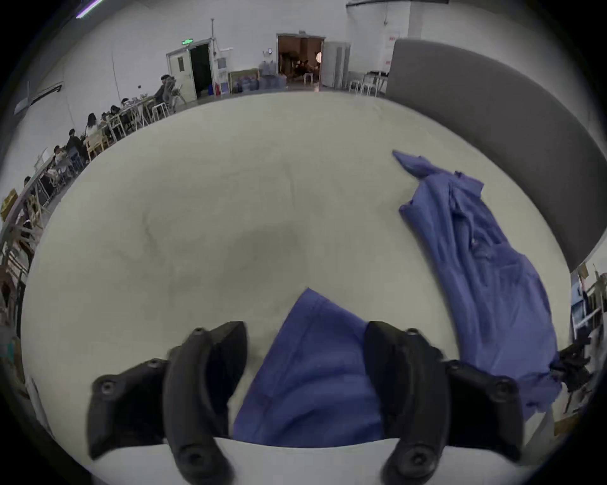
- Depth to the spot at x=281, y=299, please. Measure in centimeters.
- about 13.5cm
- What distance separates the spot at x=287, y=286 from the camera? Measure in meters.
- about 0.142m
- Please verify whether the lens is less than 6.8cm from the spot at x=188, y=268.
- no
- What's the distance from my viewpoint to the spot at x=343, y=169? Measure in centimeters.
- about 24.8cm
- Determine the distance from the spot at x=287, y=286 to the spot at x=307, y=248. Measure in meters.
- about 0.041m
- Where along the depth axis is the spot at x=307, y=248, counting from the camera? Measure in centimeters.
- about 16.4cm
